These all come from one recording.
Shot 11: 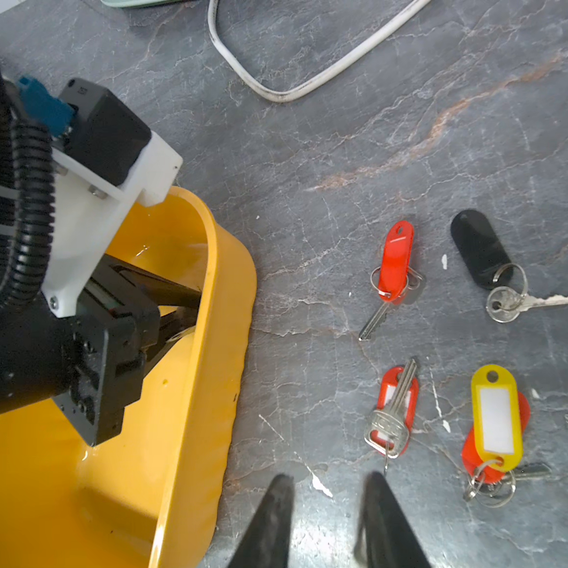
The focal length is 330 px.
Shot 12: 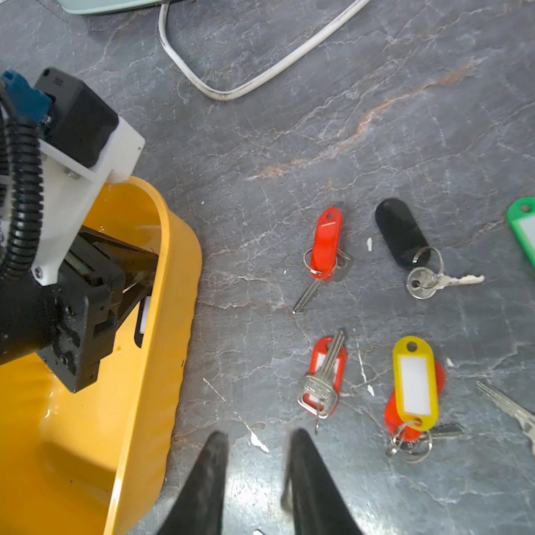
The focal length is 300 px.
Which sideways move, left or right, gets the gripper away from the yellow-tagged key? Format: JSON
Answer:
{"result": "left"}
